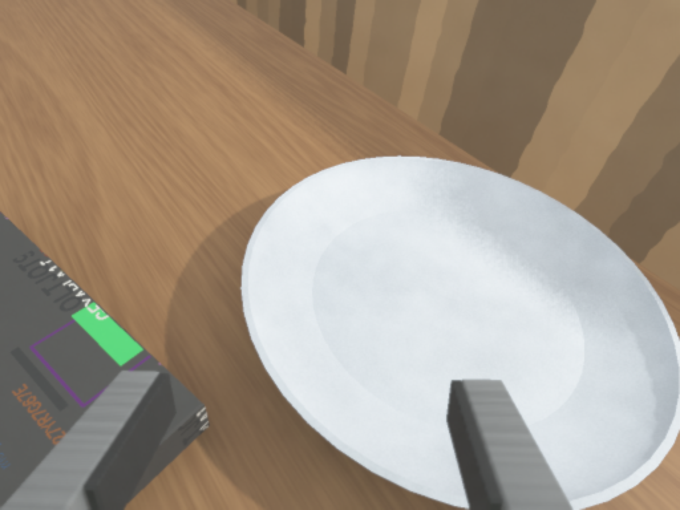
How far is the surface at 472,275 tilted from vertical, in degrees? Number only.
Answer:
90
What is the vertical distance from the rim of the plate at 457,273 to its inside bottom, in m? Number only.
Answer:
0.017
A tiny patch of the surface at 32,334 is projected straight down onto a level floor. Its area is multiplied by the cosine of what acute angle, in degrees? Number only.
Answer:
0
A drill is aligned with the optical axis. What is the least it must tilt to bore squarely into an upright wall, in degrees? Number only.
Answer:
45
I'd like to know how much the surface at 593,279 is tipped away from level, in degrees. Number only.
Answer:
26
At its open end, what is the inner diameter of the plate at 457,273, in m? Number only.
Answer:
0.187
